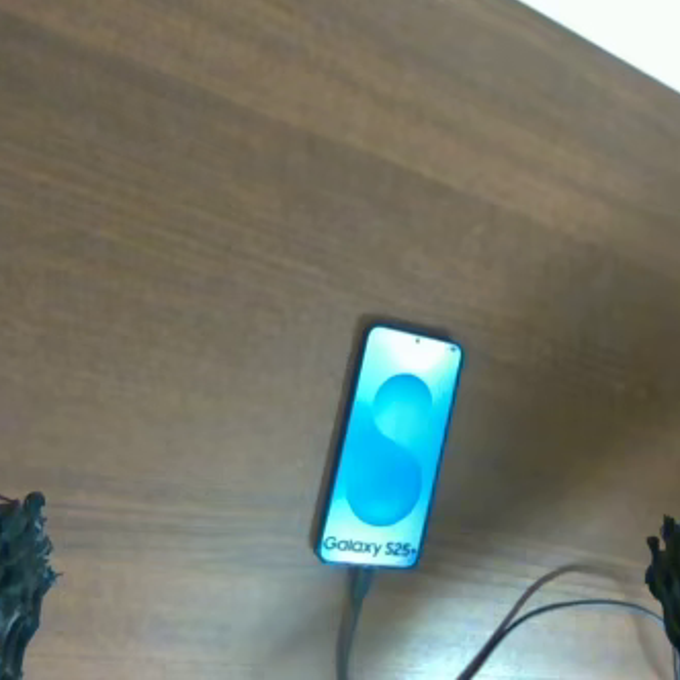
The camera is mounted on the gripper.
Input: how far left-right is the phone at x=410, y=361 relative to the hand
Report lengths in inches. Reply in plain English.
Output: To line the gripper up with the phone at x=410, y=361, it needs to move 1.2 in right.
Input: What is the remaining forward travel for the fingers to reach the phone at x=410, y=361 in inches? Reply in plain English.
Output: The forward distance from the fingertips along the gripper's pointing direction to the phone at x=410, y=361 is 12.5 in.
